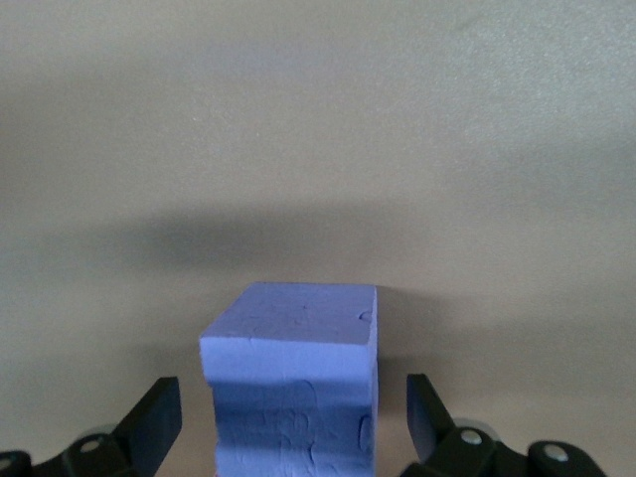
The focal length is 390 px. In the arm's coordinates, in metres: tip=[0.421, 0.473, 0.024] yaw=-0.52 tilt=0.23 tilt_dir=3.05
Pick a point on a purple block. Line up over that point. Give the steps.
Purple block: at (294, 389)
Where the gripper would land: (294, 380)
Offset right in the picture ≈ 0.010 m
Offset up in the picture ≈ 0.019 m, ignoring height (the point only appears below the landing spot because of the viewpoint)
Picture right, in the arm's axes = (cos(yaw), sin(yaw)) = (cos(-0.52), sin(-0.52)) = (0.868, -0.497)
Picture up, in the arm's axes = (-sin(yaw), cos(yaw)) = (0.497, 0.868)
Move = offset right × picture right + offset up × picture up = 0.010 × (0.868, -0.497) + 0.019 × (0.497, 0.868) = (0.018, 0.012) m
Goal = tip + move = (0.421, 0.473) + (0.018, 0.012) = (0.439, 0.485) m
Distance to move = √(0.018² + 0.012²) = 0.022 m
Lined up already (within 0.02 m)? 0.022 ≥ 0.02, so no
